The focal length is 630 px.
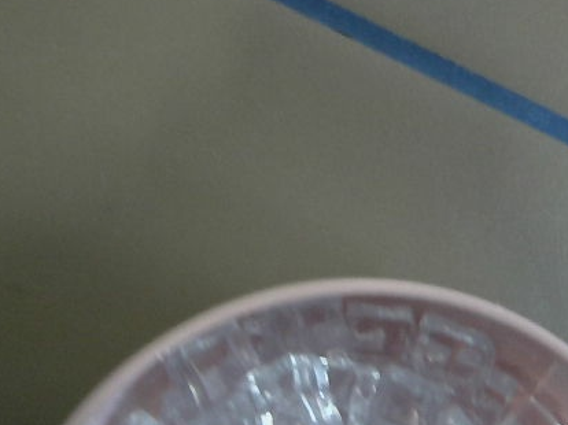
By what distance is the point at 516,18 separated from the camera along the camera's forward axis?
10.41 inches

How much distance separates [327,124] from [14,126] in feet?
0.418

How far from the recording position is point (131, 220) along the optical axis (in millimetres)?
264

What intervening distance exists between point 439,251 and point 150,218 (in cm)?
12.3

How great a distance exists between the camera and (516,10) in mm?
264

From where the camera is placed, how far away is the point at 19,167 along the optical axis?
10.22 inches

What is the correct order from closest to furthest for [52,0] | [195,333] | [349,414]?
1. [195,333]
2. [349,414]
3. [52,0]

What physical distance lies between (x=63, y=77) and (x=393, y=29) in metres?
0.137

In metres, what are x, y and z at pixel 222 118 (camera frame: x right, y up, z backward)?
(-0.025, 0.039, -0.262)

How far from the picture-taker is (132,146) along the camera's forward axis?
261 millimetres

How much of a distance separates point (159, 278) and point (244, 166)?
59 mm

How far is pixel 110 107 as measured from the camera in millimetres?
259

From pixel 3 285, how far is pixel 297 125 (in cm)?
13.7

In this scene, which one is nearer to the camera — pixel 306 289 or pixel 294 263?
pixel 306 289

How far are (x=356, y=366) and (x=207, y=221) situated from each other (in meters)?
0.086

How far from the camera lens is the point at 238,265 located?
0.880ft

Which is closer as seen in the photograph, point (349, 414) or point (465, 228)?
point (349, 414)

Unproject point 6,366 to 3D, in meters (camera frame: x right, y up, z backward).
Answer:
(-0.114, -0.063, -0.267)

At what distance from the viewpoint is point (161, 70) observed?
259mm

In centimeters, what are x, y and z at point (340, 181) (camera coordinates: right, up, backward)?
(2.4, 1.3, -26.7)

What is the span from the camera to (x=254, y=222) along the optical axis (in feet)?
0.876

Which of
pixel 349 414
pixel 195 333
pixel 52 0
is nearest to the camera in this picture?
pixel 195 333
